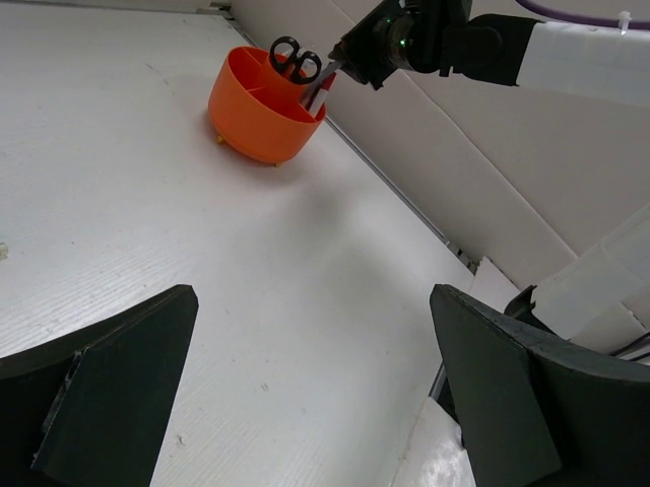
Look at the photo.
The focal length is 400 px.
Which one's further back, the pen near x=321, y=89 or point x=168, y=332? pen near x=321, y=89
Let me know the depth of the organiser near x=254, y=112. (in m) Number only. 0.487
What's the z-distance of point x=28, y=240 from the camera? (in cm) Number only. 33.5
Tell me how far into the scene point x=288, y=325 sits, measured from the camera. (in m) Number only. 0.438
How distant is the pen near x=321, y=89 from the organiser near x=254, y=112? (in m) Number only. 0.115
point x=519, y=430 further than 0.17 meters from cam No.
